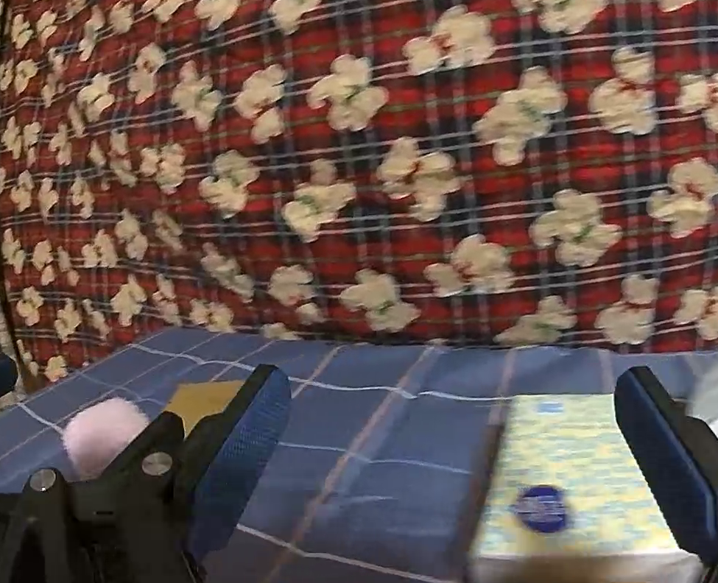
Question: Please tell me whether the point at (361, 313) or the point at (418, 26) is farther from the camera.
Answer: the point at (361, 313)

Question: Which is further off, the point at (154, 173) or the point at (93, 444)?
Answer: the point at (154, 173)

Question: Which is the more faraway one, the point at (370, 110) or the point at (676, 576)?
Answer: the point at (370, 110)

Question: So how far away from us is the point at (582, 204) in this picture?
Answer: roughly 34.9cm

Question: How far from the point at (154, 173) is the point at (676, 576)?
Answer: roughly 58.7cm

